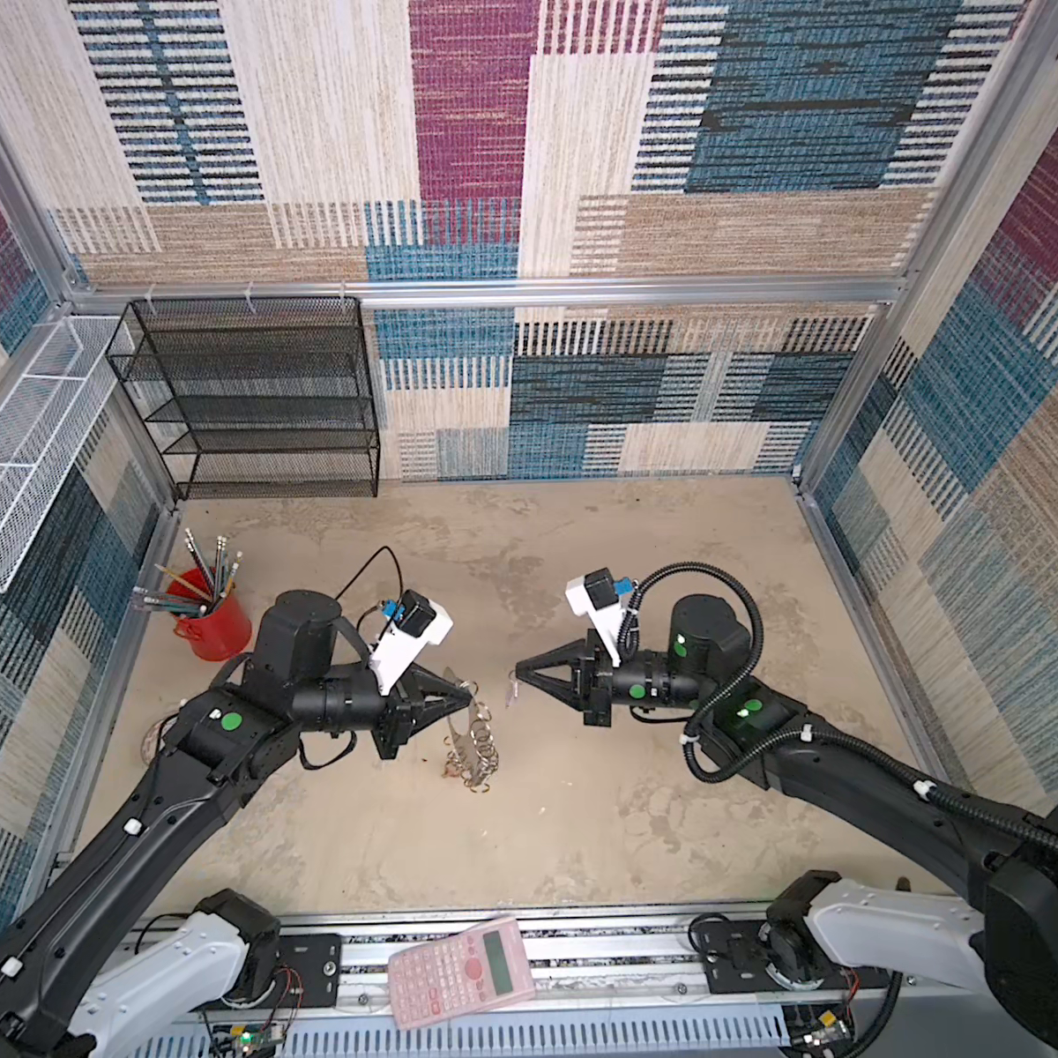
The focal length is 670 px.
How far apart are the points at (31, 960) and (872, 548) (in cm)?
118.5
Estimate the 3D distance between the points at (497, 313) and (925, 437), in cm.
64.2
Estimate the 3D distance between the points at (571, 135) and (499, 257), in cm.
17.7
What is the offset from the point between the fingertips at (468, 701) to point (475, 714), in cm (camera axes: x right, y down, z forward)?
0.7, 1.1, -1.0
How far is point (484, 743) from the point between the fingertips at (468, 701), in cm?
4.6
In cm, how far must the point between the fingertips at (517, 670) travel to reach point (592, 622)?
10.7
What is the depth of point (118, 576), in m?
1.10
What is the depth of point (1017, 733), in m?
0.81
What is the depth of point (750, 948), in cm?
75.3
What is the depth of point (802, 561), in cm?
112.7
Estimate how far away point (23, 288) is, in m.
0.88
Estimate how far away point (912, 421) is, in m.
0.98
